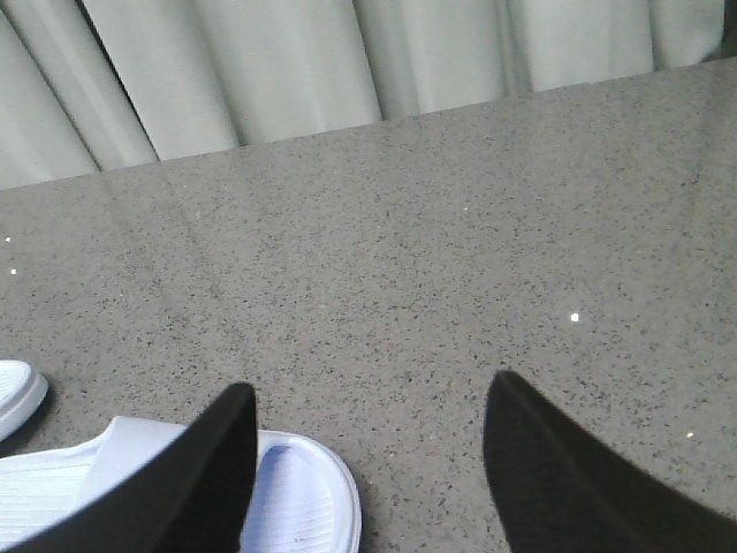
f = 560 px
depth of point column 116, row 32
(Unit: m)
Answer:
0.57
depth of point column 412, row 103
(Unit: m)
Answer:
0.64
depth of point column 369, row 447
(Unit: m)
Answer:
0.31
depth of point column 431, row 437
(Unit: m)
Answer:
0.31
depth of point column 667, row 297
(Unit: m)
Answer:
0.35
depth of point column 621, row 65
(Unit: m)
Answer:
0.60
